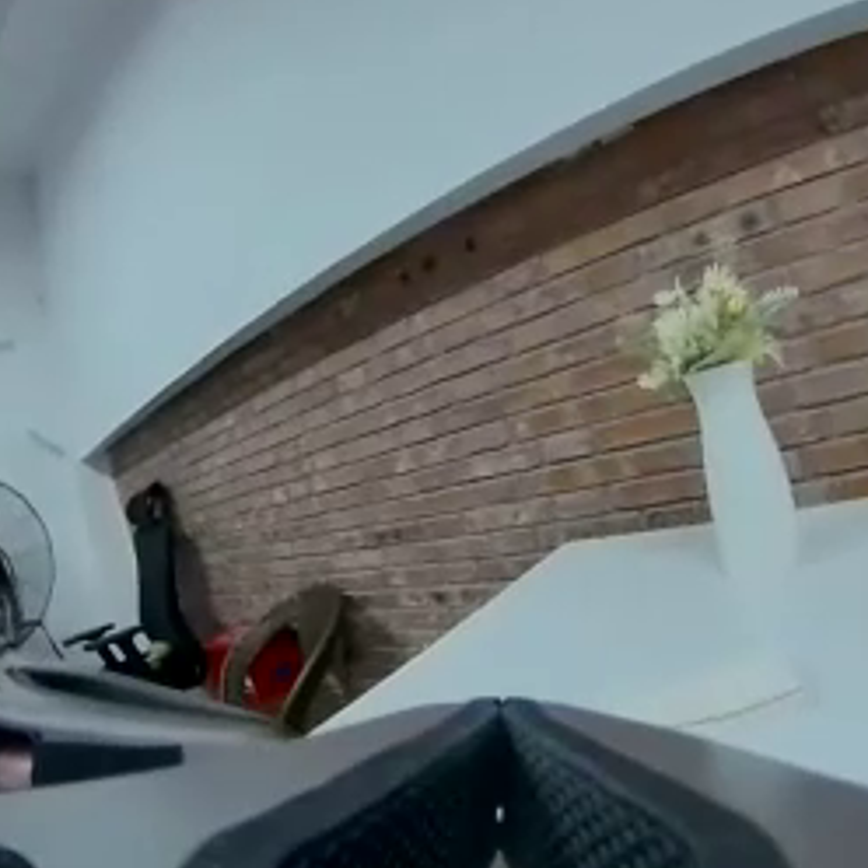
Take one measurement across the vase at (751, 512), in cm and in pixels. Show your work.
Actual size ≈ 9.2 cm
Edges: (711, 520), (794, 505)
Apparent size = √((794 − 711)² + (520 − 505)²) = 84 px
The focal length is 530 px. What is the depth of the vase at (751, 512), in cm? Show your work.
Depth = focal length × actual size / apparent size = 530 × 9.2 / 84 = 58.0 cm
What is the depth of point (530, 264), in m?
1.041
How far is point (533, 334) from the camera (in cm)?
106.3
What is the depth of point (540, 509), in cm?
112.2
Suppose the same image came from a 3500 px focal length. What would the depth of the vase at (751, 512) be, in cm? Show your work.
Depth = focal length × actual size / apparent size = 3500 × 9.2 / 84 = 383.3 cm
